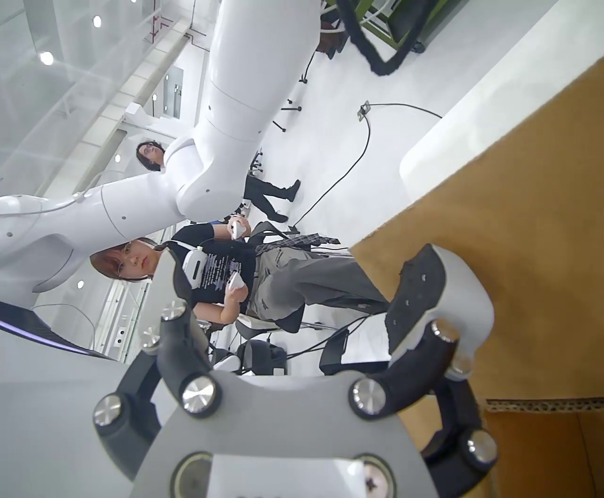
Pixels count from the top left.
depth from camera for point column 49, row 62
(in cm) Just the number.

310.2

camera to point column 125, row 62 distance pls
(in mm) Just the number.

4092

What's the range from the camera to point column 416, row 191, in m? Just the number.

0.373

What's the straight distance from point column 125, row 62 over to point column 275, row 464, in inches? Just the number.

244.0

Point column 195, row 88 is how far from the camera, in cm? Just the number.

453.2

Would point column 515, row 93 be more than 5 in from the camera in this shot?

Yes.

